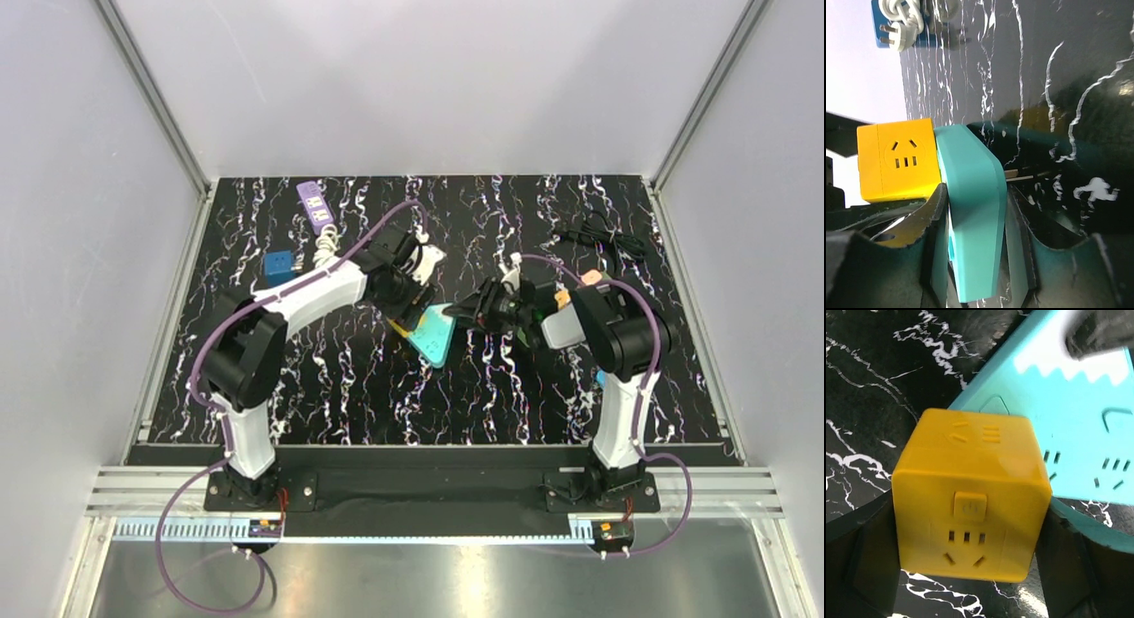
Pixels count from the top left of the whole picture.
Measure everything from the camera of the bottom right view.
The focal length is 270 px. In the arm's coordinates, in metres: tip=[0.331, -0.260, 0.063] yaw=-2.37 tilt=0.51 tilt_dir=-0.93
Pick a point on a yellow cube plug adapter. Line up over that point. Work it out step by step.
Yellow cube plug adapter: pixel (972, 501)
Going straight down, the gripper lands at: (971, 489)
Gap right in the image ≈ -0.002 m
Gap up in the image ≈ 0.020 m (measured in the arm's xy plane; from this camera angle, the point appears below the landing spot)
Image right, in the arm's axes = (cos(yaw), sin(yaw)) = (cos(-2.37), sin(-2.37)) = (-0.717, -0.697)
Image up, in the arm's axes = (-sin(yaw), cos(yaw)) = (0.697, -0.717)
Move = gap right · image right + gap up · image up = -0.002 · (-0.717, -0.697) + 0.020 · (0.697, -0.717) = (0.015, -0.013) m
Goal = tip + move = (0.331, -0.260) + (0.015, -0.013) = (0.346, -0.273) m
Distance to move = √(0.015² + (-0.013)²) = 0.01985 m
Lined up before moving (within 0.02 m)? 0.01985 < 0.02, so yes
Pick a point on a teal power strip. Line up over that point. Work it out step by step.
Teal power strip: pixel (1085, 435)
Going straight down, the gripper lands at: (971, 489)
Gap right in the image ≈ 0.063 m
Gap up in the image ≈ 0.029 m
Image right, in the arm's axes = (cos(yaw), sin(yaw)) = (cos(-2.37), sin(-2.37)) = (-0.717, -0.697)
Image up, in the arm's axes = (-sin(yaw), cos(yaw)) = (0.697, -0.717)
Move = gap right · image right + gap up · image up = 0.063 · (-0.717, -0.697) + 0.029 · (0.697, -0.717) = (-0.025, -0.065) m
Goal = tip + move = (0.331, -0.260) + (-0.025, -0.065) = (0.306, -0.325) m
Distance to move = √((-0.025)² + (-0.065)²) = 0.070 m
Lined up before moving (within 0.02 m)? 0.070 ≥ 0.02, so no
